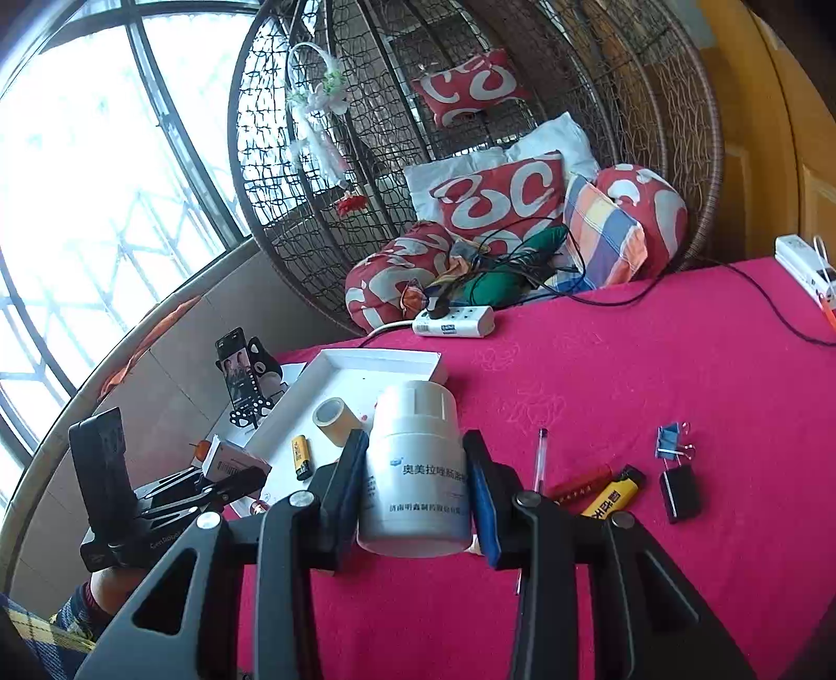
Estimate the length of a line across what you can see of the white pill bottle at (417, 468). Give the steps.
Physical size ≈ 3.1 cm
Edge pixels: (366, 468), (466, 468)
Size in pixels = 466 − 366 = 100 px
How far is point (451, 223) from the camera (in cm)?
82.0
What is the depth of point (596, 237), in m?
0.462
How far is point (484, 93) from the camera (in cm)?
67.4
